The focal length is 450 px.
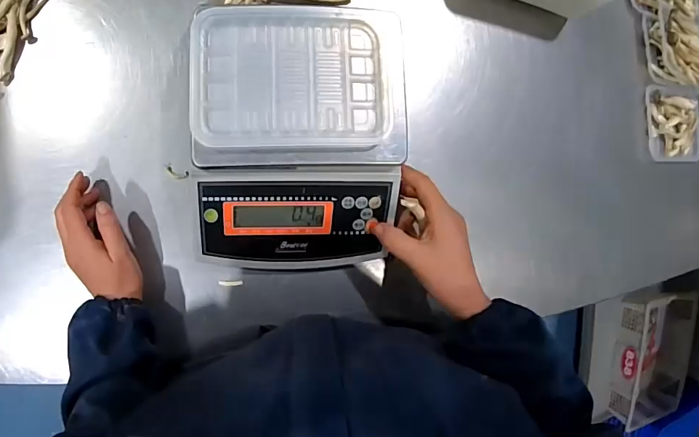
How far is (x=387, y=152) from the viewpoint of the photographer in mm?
384

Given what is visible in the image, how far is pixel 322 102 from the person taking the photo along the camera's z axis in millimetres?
362

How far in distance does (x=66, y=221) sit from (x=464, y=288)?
1.221 feet

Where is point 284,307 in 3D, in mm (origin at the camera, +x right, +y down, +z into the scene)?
(-69, 96, 471)

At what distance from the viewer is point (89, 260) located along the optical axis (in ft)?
1.194

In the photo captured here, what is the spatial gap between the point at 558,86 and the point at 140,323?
22.53 inches

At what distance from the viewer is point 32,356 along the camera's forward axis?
1.375ft

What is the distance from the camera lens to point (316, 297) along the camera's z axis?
1.566ft

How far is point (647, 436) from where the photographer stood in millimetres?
1318

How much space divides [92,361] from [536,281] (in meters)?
0.510

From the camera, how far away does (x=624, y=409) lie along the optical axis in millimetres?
1333

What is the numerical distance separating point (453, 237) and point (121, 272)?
0.308m

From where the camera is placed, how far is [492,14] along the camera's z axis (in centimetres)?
50.5

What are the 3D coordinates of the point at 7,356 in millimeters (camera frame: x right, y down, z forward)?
(-404, 167, 400)

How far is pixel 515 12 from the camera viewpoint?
1.672ft

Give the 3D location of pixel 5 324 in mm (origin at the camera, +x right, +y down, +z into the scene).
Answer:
(-401, 126, 401)
